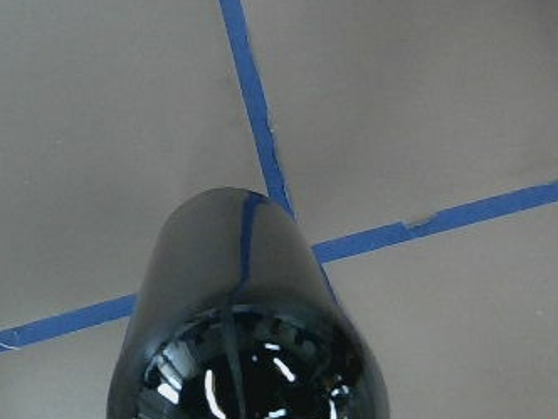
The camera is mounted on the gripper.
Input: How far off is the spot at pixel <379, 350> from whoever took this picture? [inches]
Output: 15.2 inches from the camera.
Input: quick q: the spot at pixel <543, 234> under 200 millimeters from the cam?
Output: nope
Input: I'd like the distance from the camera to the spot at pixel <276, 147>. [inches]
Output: 15.1 inches or so.
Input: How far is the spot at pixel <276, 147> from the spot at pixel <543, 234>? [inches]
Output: Around 5.3 inches.
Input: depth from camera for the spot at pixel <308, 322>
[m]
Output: The depth is 0.186 meters.
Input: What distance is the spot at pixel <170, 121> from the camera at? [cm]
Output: That's 37.9 centimeters.
